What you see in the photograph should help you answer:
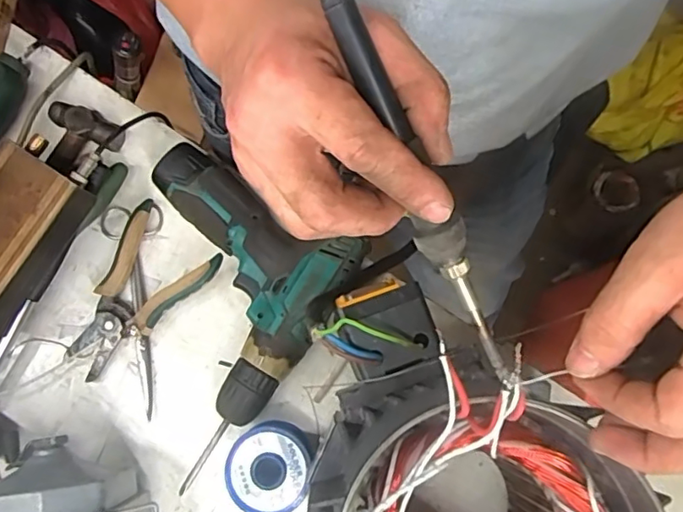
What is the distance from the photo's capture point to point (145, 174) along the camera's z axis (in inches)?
20.50

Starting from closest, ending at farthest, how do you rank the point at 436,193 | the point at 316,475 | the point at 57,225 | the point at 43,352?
the point at 436,193
the point at 316,475
the point at 57,225
the point at 43,352

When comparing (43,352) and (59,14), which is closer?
(43,352)

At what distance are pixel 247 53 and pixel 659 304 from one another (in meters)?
0.20

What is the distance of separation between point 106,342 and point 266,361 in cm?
15.0

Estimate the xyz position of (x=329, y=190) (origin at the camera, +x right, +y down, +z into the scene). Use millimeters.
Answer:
(-5, -26, 225)

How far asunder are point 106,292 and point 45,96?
0.666ft

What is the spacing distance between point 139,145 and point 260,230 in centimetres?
16.7

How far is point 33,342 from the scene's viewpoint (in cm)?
48.9

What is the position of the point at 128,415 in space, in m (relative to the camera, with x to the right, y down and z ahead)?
(-0.185, 0.139, 0.475)

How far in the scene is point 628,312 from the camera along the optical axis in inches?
9.69

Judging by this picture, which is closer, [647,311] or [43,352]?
[647,311]

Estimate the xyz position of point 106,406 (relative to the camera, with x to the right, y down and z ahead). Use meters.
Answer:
(-0.205, 0.132, 0.475)

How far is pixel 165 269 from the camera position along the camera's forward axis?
50.4cm

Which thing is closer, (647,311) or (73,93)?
(647,311)

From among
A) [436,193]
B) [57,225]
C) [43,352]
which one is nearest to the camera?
[436,193]

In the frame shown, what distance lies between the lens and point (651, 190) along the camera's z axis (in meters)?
1.23

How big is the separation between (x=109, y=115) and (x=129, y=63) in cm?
31.6

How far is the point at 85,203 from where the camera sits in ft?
1.51

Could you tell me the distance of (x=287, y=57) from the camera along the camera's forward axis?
0.21m

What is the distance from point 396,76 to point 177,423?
367mm

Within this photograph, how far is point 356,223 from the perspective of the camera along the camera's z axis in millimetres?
234

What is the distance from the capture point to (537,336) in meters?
0.93
